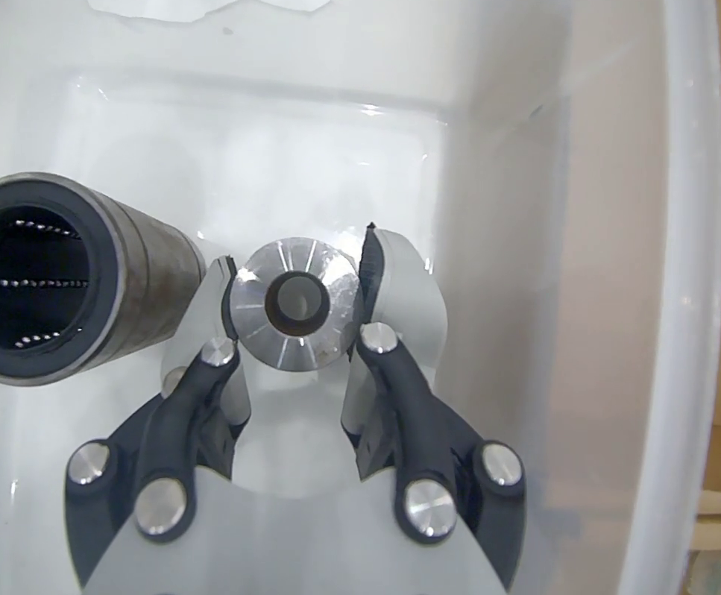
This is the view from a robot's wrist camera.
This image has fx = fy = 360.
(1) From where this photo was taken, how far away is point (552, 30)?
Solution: 9.3 centimetres.
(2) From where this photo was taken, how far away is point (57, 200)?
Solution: 7.3 centimetres.
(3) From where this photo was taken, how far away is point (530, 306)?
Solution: 10.1 centimetres.
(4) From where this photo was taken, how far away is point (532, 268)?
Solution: 10.1 centimetres.
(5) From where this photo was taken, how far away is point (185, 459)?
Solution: 6.4 centimetres.
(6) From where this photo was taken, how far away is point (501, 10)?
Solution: 9.8 centimetres.
